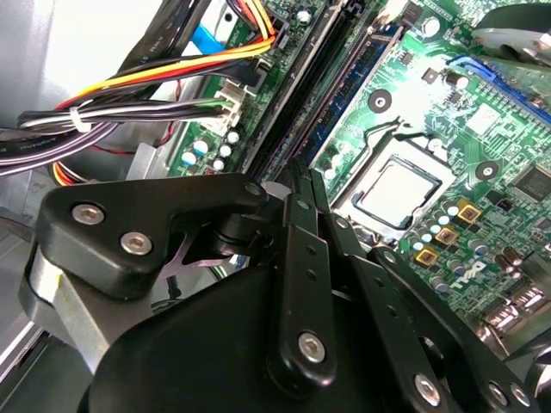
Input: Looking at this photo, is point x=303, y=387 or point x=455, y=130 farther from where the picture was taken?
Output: Point x=455, y=130 is further.
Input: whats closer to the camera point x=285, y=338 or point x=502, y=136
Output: Point x=285, y=338 is in front.
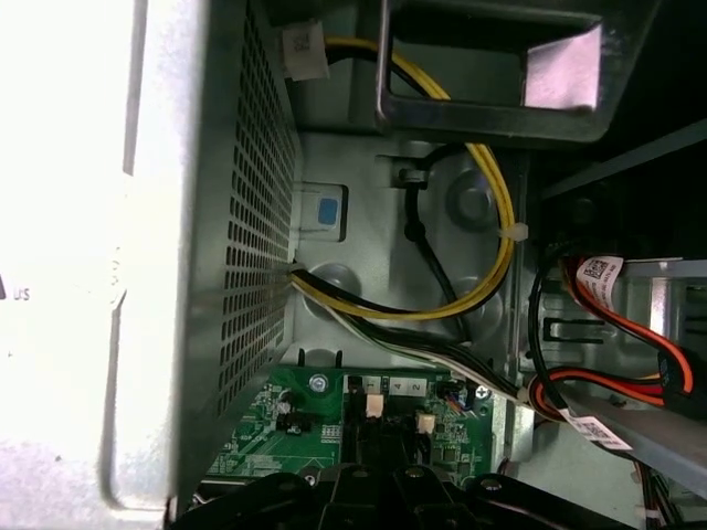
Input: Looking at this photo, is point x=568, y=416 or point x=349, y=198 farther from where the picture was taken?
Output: Point x=349, y=198 is further.
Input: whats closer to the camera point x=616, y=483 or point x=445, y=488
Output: Point x=445, y=488 is in front.
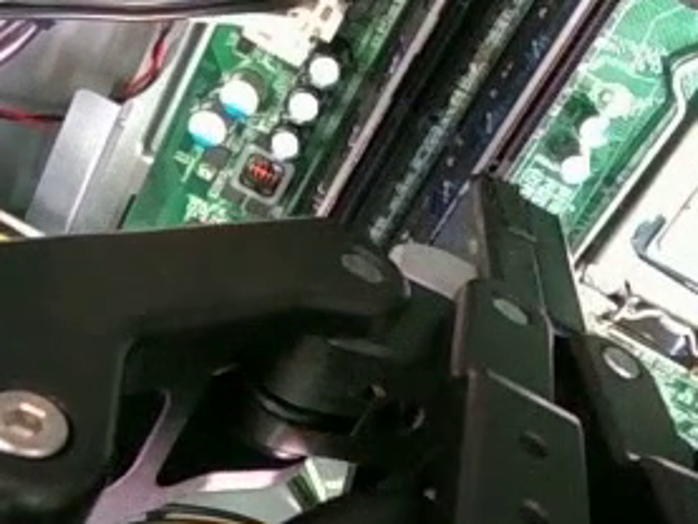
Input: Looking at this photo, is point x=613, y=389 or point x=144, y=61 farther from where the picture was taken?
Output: Point x=144, y=61 is further.
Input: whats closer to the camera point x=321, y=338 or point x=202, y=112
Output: Point x=321, y=338 is in front.
